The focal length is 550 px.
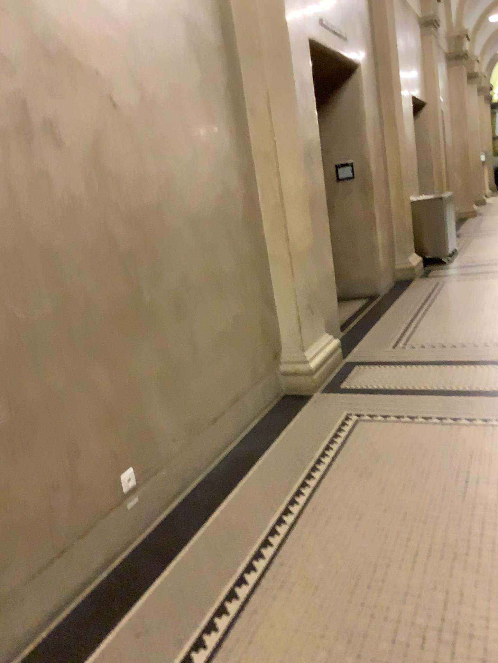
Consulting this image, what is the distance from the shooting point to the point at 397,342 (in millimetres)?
4820

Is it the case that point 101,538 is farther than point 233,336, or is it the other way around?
point 233,336

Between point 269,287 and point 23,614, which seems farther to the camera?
point 269,287

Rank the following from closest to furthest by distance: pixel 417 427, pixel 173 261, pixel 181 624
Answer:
1. pixel 181 624
2. pixel 173 261
3. pixel 417 427

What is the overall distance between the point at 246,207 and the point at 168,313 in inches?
47.5

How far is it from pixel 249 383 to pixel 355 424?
0.74 meters

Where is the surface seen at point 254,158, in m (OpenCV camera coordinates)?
(0.04, -1.13, 3.73)

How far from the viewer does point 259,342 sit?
3781 millimetres

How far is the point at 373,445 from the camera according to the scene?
9.94ft

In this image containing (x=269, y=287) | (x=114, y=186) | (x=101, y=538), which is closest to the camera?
(x=101, y=538)

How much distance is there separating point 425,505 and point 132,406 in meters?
1.38

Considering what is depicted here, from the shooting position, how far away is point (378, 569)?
2.05m

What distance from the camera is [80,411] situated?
224 centimetres

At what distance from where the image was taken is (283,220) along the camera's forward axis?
12.7 ft

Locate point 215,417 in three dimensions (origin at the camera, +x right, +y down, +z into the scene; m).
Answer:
(-0.19, 0.55, 3.23)

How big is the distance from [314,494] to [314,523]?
235 millimetres

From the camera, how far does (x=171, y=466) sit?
282cm

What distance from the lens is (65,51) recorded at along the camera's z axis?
87.9 inches

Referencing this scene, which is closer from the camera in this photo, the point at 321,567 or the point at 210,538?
the point at 321,567

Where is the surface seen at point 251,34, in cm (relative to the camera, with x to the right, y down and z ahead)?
(2, -186, 352)

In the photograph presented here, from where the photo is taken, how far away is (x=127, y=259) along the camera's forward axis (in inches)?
100

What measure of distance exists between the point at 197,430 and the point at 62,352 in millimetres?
1103

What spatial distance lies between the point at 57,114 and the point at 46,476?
141 centimetres
